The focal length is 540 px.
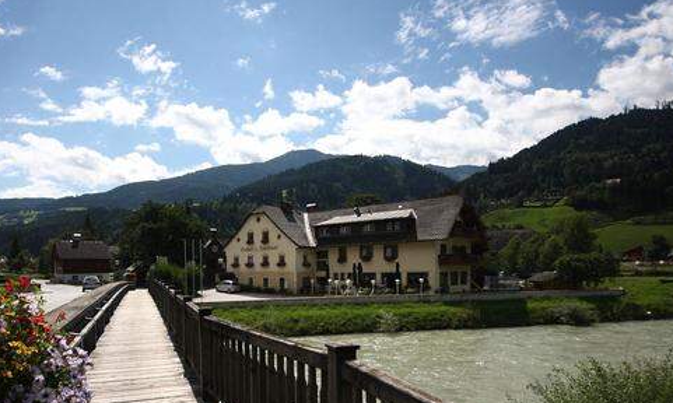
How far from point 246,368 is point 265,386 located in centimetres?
46

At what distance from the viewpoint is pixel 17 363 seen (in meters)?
2.63

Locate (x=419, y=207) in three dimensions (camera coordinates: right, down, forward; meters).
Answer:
(6.95, 0.57, 45.89)

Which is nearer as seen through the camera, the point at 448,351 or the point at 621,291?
the point at 448,351

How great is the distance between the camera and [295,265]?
157 feet

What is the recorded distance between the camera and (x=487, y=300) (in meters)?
36.2

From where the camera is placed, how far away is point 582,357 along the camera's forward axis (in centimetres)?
2262

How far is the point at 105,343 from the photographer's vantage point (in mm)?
11543

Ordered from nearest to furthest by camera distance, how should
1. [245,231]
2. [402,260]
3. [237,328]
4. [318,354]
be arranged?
[318,354] → [237,328] → [402,260] → [245,231]

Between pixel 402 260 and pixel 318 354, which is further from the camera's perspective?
pixel 402 260

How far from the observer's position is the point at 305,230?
51690 millimetres

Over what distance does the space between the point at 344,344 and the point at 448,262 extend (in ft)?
129

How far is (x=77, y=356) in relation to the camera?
10.6 feet

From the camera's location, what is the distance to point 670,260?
78045 mm

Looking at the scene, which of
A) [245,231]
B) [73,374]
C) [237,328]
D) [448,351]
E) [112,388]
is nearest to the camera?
[73,374]

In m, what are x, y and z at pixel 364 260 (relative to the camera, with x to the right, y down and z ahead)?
(2.34, 5.09, 45.61)

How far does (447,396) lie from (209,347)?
1025 centimetres

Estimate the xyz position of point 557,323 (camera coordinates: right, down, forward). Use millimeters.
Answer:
(14269, 7960, 35259)

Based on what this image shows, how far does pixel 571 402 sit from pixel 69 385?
7.17 m

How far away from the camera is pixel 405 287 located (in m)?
43.0

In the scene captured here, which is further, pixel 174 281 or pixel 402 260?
pixel 402 260

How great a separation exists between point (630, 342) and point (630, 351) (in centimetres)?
345

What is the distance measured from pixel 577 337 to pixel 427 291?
13773 millimetres
